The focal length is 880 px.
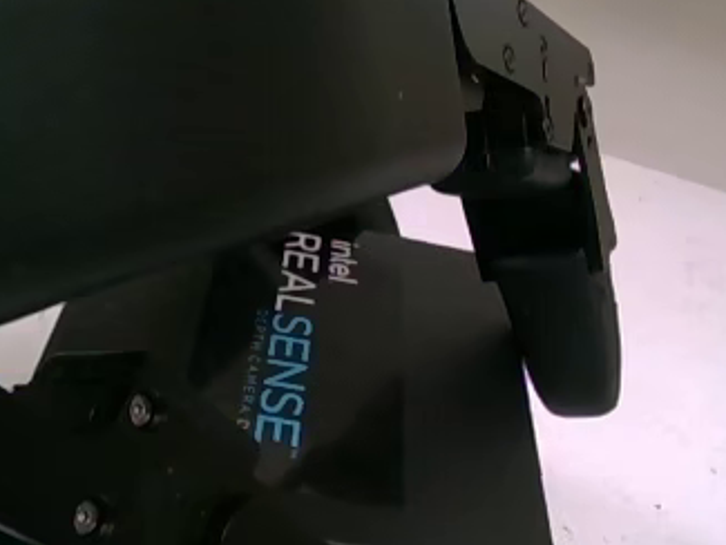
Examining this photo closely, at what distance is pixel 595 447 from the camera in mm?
211

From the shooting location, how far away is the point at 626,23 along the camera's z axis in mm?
434

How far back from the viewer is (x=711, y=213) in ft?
1.259

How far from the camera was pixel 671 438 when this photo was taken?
0.222 m

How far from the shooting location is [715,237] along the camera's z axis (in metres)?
0.359

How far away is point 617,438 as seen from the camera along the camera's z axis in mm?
217

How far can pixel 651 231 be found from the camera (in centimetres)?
34.7
